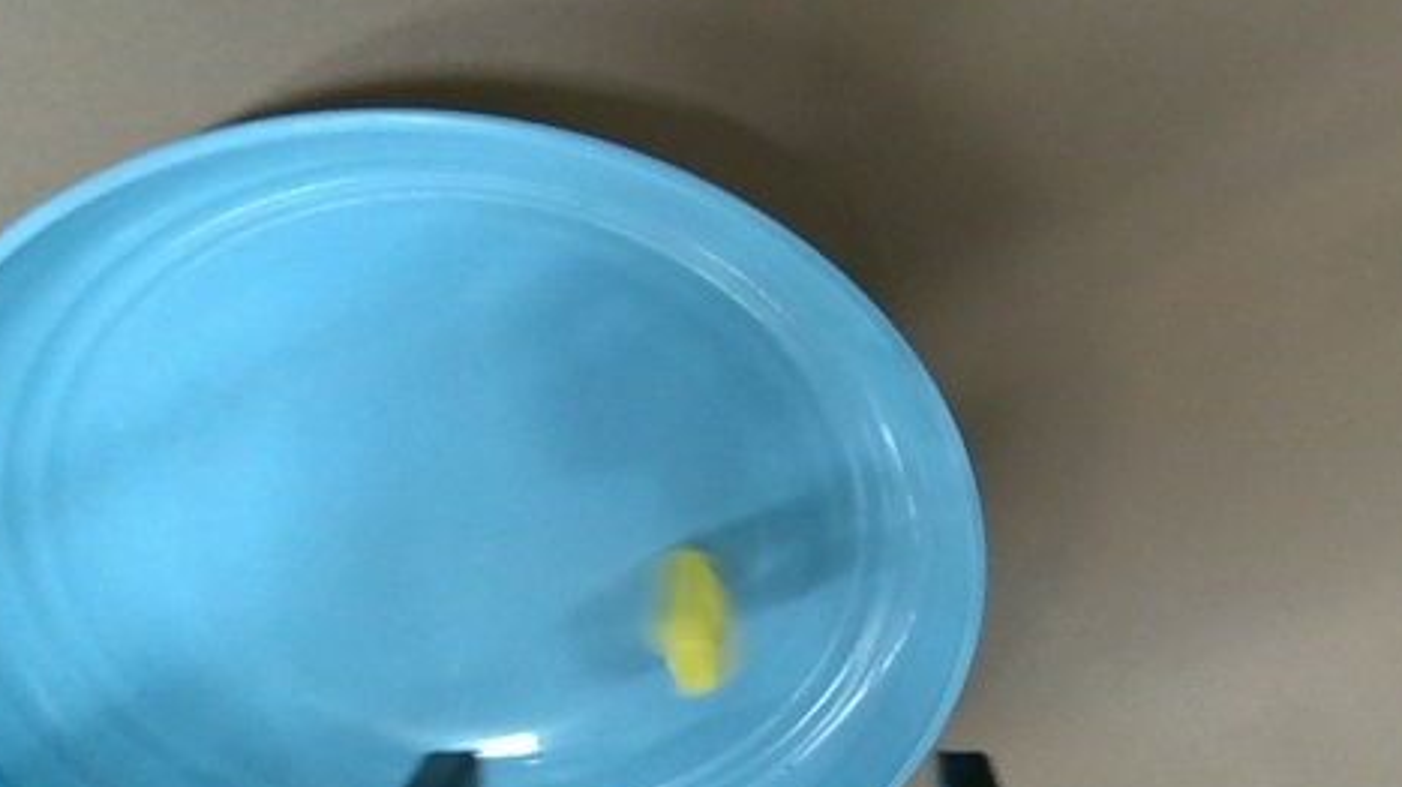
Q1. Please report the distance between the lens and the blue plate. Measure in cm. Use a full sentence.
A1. The photo places the blue plate at a depth of 21.3 centimetres.

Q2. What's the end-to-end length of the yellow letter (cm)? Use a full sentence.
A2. In the real world, the longest dimension of the yellow letter is about 3.0 centimetres.

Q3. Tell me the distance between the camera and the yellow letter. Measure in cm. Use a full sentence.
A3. In camera coordinates, the yellow letter has a depth of 23.6 centimetres.

